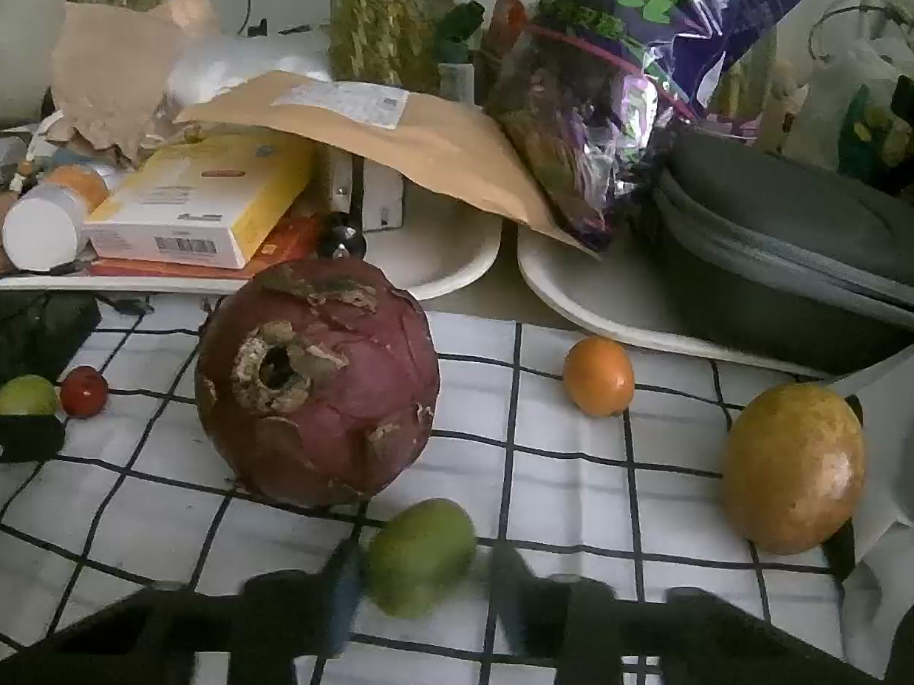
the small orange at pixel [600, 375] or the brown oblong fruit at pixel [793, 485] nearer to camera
the brown oblong fruit
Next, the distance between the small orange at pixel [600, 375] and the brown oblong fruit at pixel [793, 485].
8.1 centimetres
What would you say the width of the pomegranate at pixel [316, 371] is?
6.9 centimetres
